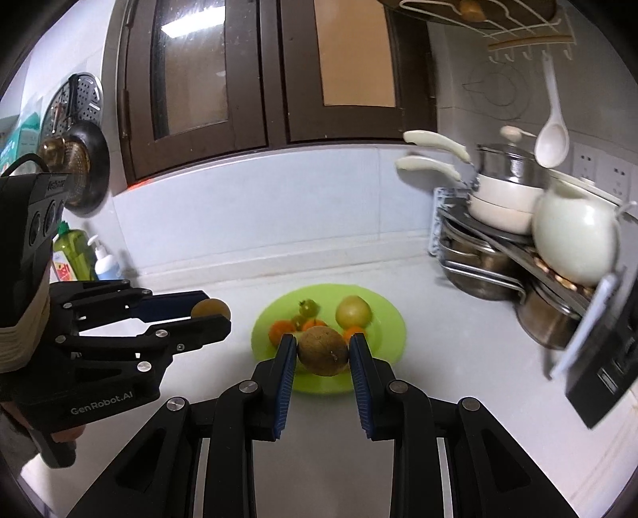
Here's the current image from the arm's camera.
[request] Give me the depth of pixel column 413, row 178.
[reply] Roughly 46.6 cm
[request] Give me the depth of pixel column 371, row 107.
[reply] Roughly 43.8 cm
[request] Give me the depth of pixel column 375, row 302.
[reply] Roughly 38.7 cm
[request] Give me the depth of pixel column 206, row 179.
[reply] Roughly 41.0 cm
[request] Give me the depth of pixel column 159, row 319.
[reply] Roughly 14.1 cm
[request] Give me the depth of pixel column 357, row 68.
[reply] Roughly 39.8 cm
